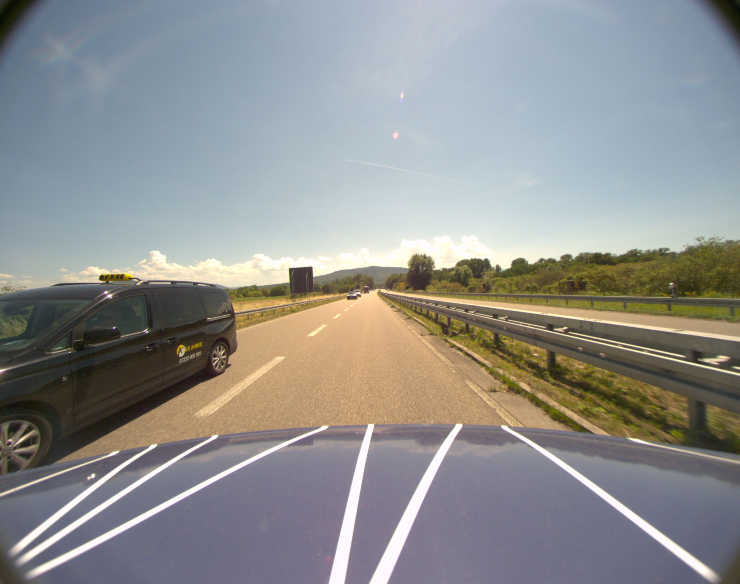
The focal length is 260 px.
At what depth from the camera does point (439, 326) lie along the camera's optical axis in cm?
1127

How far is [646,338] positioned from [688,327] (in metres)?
3.10

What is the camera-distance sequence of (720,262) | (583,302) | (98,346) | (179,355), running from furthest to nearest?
(720,262)
(583,302)
(179,355)
(98,346)

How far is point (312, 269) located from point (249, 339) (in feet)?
86.3

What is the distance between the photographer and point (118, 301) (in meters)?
3.38

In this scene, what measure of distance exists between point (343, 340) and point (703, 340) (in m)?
9.87

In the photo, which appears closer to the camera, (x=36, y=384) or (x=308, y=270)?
(x=36, y=384)

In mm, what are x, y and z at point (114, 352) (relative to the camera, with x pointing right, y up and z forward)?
(-2889, -649, 2927)

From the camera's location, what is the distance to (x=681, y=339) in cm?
708

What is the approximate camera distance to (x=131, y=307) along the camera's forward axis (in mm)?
3478

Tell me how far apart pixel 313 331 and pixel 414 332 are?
14.1ft

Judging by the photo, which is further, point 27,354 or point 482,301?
point 482,301

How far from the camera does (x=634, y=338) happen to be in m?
7.54

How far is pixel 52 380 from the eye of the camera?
2.50 metres

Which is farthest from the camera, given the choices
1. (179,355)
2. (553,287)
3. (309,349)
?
(553,287)

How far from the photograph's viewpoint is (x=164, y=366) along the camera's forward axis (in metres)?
3.71

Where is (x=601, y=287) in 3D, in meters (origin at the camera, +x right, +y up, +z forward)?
(23.93, 0.78, 26.99)

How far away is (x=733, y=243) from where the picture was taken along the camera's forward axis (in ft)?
69.9

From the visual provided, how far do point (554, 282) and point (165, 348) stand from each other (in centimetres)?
4973

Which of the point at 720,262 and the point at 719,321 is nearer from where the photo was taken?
the point at 719,321

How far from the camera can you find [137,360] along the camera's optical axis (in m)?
3.32

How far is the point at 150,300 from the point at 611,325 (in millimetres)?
13732

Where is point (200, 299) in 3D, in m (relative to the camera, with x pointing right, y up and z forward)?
(-3.20, -0.08, 4.87)
